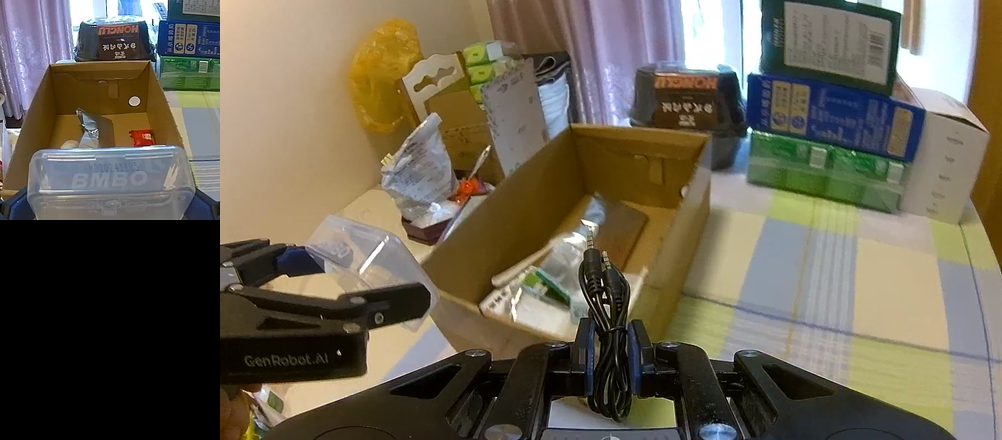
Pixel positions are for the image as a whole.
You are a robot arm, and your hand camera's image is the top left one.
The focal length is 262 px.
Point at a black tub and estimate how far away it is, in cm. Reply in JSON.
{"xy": [115, 39], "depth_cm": 59.8}
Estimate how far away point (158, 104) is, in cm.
45.6
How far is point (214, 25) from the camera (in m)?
0.56
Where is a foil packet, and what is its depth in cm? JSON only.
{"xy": [90, 128], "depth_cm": 45.5}
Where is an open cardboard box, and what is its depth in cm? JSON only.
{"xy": [36, 111], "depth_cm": 42.0}
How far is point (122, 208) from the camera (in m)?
0.12
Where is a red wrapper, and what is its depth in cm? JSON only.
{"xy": [143, 138], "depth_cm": 49.4}
